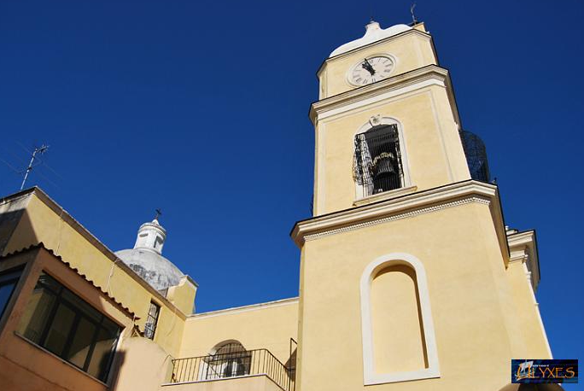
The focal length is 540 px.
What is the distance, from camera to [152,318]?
20170 mm

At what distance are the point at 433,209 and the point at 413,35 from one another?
26.1ft

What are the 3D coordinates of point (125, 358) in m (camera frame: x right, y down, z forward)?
(-4.29, 4.18, 13.77)

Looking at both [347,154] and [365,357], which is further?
[347,154]

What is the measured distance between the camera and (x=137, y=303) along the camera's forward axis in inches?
758

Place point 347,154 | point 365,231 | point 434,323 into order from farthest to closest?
point 347,154
point 365,231
point 434,323

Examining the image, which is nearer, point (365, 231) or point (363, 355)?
point (363, 355)

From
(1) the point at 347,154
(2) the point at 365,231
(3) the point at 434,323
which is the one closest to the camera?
(3) the point at 434,323

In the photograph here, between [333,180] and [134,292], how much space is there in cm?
886

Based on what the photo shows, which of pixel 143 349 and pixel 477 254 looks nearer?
pixel 477 254

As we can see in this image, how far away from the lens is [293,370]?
641 inches

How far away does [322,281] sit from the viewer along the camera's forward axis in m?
12.9

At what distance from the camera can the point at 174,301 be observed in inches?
858

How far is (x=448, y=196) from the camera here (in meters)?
12.6

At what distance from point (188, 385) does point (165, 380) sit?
113cm

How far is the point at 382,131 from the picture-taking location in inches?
625

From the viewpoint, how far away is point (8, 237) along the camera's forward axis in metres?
14.2

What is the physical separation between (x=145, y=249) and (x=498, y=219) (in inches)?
1139

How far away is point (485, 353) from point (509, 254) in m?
4.82

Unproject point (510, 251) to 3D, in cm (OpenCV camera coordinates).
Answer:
(602, 154, 1487)

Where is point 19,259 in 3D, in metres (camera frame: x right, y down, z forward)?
(-6.21, 1.45, 12.19)

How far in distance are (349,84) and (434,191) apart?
655cm

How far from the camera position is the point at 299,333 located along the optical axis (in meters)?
12.5
